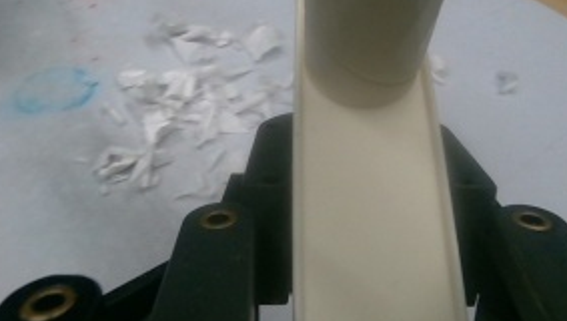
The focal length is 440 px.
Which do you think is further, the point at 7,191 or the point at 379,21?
the point at 7,191

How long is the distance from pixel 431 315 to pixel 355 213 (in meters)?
0.02

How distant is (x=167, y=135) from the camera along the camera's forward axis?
266 millimetres

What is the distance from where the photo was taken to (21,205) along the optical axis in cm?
23.8

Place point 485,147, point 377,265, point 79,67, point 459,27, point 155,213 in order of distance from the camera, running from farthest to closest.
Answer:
point 459,27, point 79,67, point 485,147, point 155,213, point 377,265

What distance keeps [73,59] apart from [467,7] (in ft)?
1.05

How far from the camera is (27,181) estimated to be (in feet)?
0.81

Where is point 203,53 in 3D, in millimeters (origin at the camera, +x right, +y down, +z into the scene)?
(-57, -77, 315)

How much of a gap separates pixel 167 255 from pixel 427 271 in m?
0.17

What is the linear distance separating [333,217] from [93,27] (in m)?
0.32

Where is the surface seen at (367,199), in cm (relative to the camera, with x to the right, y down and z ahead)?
(1.5, 0.7, 7.9)

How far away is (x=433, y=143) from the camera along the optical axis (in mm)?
85

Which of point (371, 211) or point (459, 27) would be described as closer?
point (371, 211)

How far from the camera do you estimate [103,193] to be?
0.24 metres

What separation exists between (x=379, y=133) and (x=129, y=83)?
0.806 ft

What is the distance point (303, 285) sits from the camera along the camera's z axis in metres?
0.07

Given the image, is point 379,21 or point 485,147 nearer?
point 379,21

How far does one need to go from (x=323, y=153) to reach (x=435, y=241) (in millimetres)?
26

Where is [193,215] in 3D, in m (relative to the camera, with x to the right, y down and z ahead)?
(-0.015, 0.009, 0.076)

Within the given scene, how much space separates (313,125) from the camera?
88mm

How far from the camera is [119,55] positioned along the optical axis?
0.32 m

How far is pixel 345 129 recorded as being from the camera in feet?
0.29

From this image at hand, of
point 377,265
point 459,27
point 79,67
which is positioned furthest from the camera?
point 459,27
